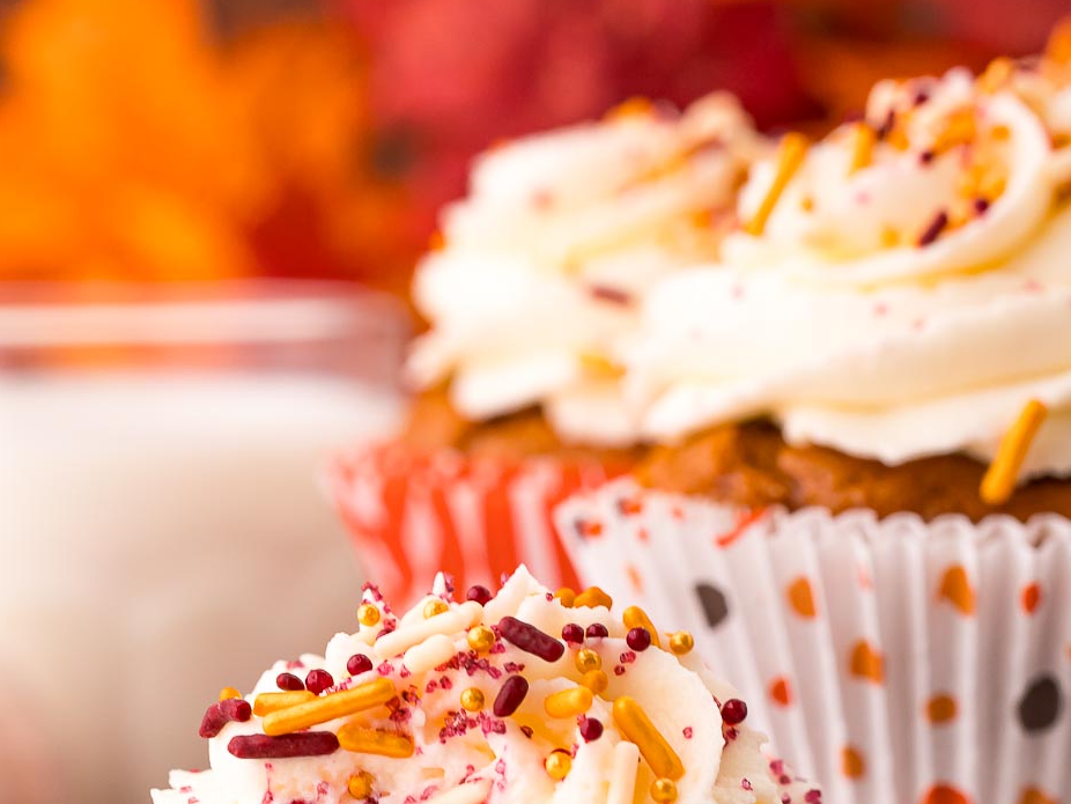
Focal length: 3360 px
- When you look at this photo, can you tell me which of the two, the frosted cupcake in background at pixel (x=539, y=336) or the glass of milk at pixel (x=89, y=489), is positioned farther away from the camera that took it?
- the glass of milk
- What is the length of the frosted cupcake in background at pixel (x=539, y=336) at its widest or tallest, whichever is longer, in cm?
- 7.2 cm
